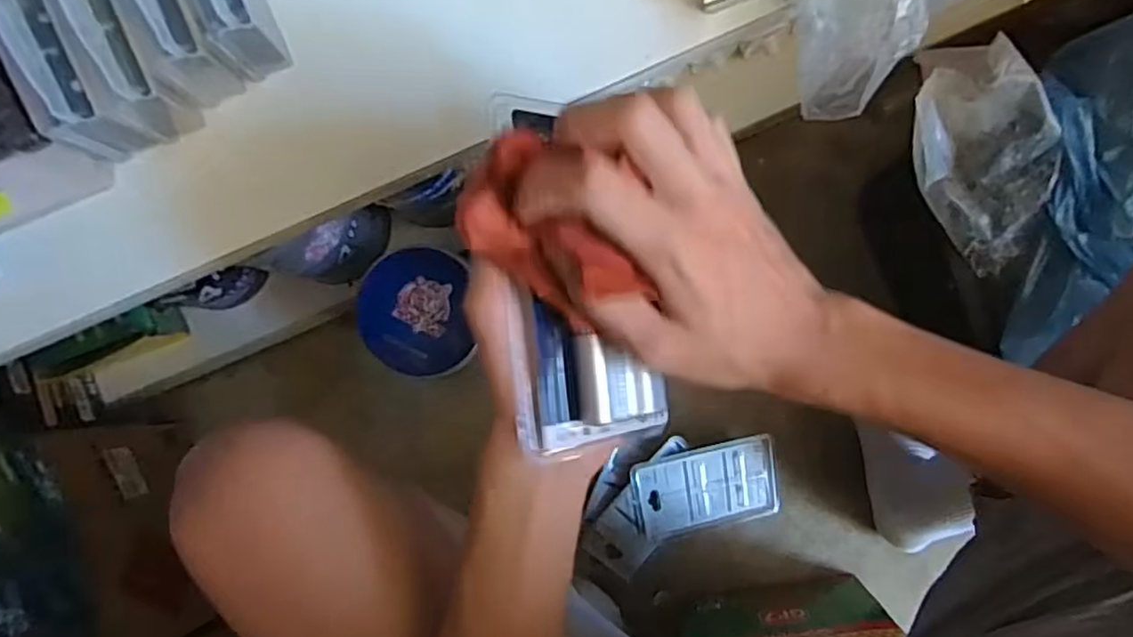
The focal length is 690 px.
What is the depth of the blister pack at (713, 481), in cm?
72.8
